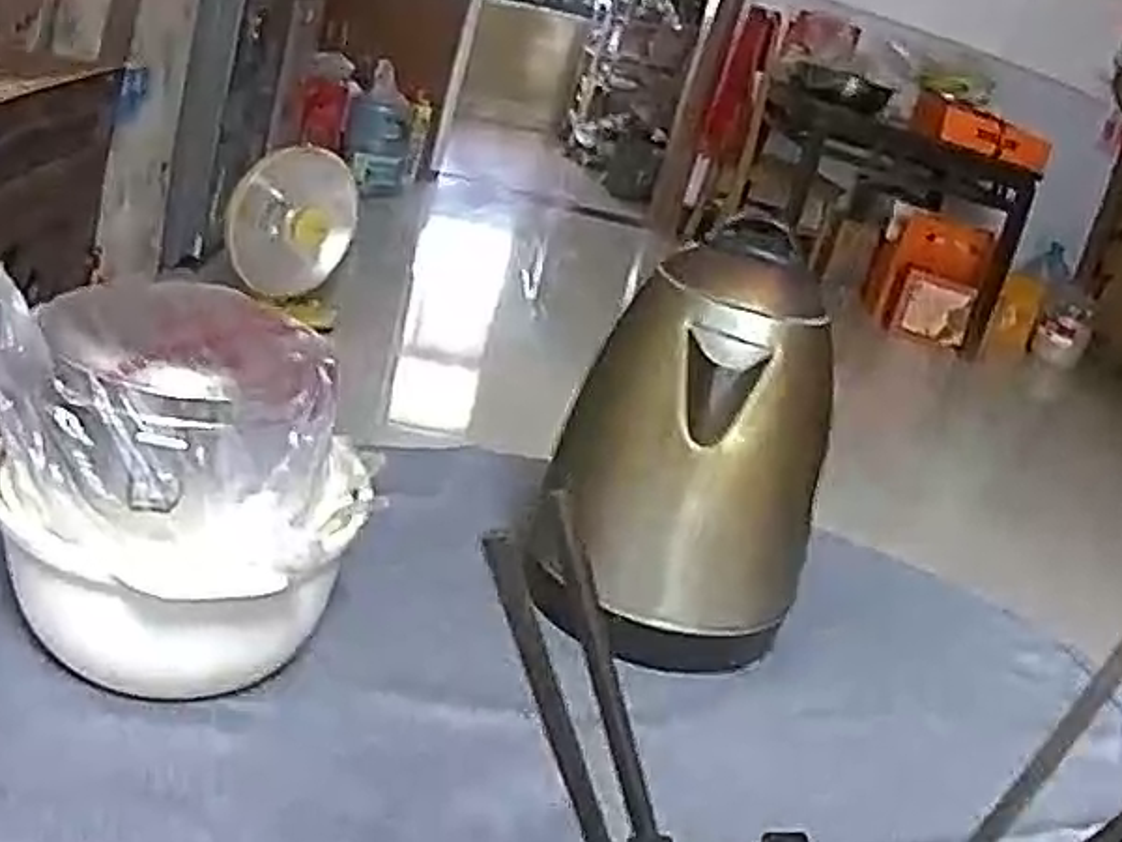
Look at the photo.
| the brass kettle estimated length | 9.4 inches |
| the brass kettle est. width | 5.4 inches |
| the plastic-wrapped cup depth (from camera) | 16.7 inches |
